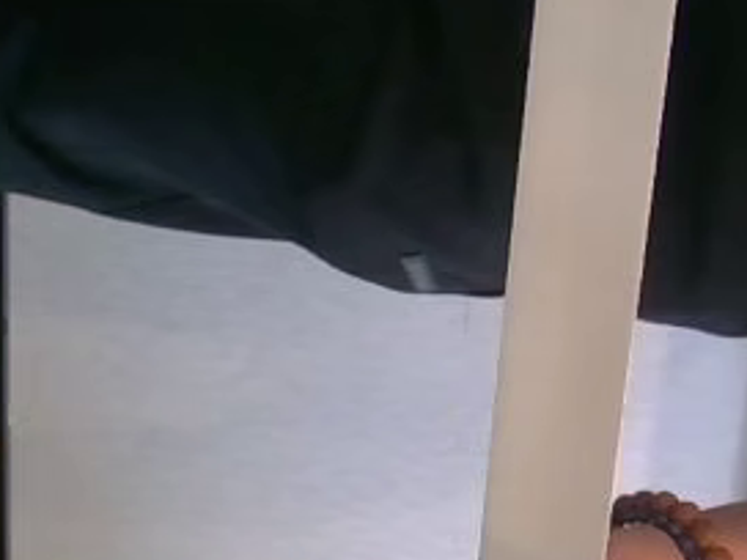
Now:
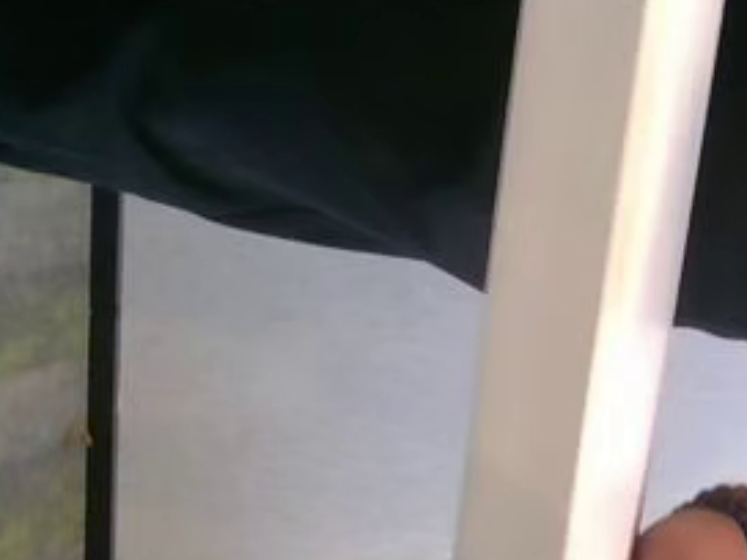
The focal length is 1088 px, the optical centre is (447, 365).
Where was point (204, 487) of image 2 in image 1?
[100, 502]
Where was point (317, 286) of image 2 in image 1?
[207, 297]
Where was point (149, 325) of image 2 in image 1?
[39, 340]
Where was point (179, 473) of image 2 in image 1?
[74, 489]
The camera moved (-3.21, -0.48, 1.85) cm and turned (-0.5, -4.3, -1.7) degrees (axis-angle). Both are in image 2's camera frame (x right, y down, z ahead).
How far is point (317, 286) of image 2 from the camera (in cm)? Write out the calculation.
Same point in image 1: (207, 297)
Lens distortion: small
Corrected for the turn = (207, 297) rotated by (0.5, 4.3, 1.7) degrees = (293, 283)
Shift in x = 293 − 317 = -24 px
Pixels from centre = 293 − 447 = -154 px
Depth = (focal length × move right − pixels from centre × move ahead) / shift = (1088 × (-3.21) − (-154) × 1.85) / (-24) = (-3492.48 − (-284.9)) / (-24) = -3207.58 / (-24) = 133.6 cm
